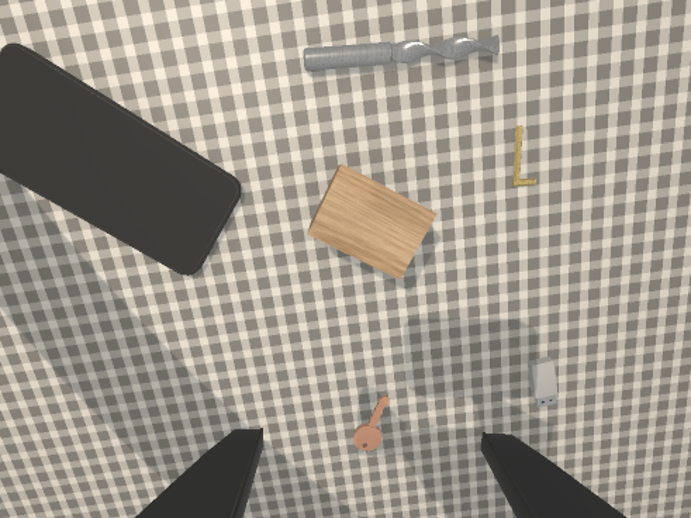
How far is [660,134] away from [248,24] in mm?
264

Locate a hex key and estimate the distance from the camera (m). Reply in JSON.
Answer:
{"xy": [517, 162], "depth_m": 0.251}

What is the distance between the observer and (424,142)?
0.249m

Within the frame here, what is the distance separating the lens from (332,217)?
20.5cm

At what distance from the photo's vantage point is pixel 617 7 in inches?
9.47

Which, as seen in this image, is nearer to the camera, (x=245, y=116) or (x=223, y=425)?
(x=245, y=116)

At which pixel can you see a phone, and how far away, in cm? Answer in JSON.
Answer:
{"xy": [100, 161], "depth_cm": 23.1}

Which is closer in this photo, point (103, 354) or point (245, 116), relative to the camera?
point (245, 116)

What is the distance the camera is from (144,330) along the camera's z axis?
26.2 cm

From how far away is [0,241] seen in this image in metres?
0.244

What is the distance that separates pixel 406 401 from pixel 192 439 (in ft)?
0.546

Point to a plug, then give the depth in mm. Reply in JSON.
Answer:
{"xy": [542, 380], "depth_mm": 281}

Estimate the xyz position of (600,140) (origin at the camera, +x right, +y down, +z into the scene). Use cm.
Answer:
(16.1, -7.5, 25.6)

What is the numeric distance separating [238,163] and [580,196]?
224 millimetres

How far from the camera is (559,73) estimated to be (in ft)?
0.807

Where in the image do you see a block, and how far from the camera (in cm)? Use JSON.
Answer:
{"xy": [370, 221], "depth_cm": 20.7}

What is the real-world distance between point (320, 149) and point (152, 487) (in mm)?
289

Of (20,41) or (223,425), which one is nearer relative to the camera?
(20,41)

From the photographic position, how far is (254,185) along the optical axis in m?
0.247

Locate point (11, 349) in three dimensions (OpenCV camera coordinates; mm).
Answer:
(-237, 64, 259)

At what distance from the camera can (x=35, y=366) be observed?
263 millimetres
